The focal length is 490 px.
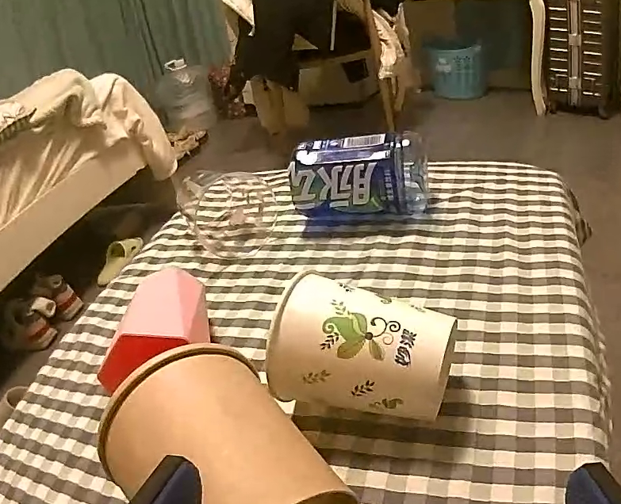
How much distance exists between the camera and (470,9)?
223.4 cm

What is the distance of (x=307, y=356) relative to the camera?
0.720 ft

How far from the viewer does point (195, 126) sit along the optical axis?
269.5cm

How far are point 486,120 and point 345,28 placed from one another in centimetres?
75.5

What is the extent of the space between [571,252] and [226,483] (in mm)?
288

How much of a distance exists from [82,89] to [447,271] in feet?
4.59

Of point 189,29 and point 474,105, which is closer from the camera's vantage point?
point 474,105

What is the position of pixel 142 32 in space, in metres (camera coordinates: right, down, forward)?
(-1.313, -1.692, 3.314)

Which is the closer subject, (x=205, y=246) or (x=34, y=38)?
(x=205, y=246)

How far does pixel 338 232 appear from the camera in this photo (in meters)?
0.41

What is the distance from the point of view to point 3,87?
243.3cm

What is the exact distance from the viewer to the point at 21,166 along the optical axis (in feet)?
3.94

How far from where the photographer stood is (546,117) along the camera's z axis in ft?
6.52

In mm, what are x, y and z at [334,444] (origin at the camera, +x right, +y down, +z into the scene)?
(11, 97, 234)

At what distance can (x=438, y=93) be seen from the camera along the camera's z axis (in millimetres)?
2409

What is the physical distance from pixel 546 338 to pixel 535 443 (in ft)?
0.25

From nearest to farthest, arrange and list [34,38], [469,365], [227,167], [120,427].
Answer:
1. [120,427]
2. [469,365]
3. [227,167]
4. [34,38]

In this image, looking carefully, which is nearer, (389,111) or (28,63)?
(389,111)

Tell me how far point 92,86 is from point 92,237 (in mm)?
624

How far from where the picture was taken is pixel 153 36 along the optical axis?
329.3cm

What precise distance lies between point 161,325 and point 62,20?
3366 mm

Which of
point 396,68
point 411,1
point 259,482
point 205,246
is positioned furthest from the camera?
point 411,1

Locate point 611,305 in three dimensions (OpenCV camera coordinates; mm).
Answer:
(672, 103, 948)
